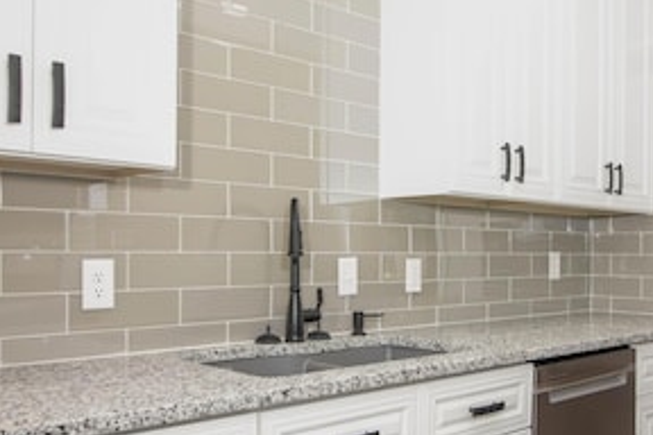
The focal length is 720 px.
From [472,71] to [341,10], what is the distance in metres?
0.48

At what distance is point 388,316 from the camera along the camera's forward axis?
2.49m

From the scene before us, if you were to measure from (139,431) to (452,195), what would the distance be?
1.43 m

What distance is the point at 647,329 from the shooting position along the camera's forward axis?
101 inches

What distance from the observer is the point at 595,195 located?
2823 millimetres

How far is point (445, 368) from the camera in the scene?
5.69ft

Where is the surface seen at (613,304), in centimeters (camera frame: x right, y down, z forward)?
(136, 41, 329)

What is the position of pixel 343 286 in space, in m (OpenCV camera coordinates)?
(0.06, 0.23, 2.36)

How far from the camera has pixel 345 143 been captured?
2.43 m

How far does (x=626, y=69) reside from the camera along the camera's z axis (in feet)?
9.92

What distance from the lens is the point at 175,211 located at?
201 cm

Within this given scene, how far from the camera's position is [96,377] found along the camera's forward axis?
162 centimetres

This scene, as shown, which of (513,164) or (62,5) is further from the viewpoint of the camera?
(513,164)

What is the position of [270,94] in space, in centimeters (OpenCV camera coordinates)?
(-16, -37, 224)

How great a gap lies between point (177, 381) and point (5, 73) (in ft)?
2.31

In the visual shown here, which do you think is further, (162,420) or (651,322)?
(651,322)

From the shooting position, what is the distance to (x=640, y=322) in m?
2.90

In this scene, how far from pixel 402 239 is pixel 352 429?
1.09 m

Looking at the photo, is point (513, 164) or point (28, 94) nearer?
point (28, 94)

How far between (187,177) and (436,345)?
0.89 meters

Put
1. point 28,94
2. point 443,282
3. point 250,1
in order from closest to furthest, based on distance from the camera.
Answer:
point 28,94 → point 250,1 → point 443,282

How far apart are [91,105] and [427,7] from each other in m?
1.23

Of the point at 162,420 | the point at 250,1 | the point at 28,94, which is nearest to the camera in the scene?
the point at 162,420
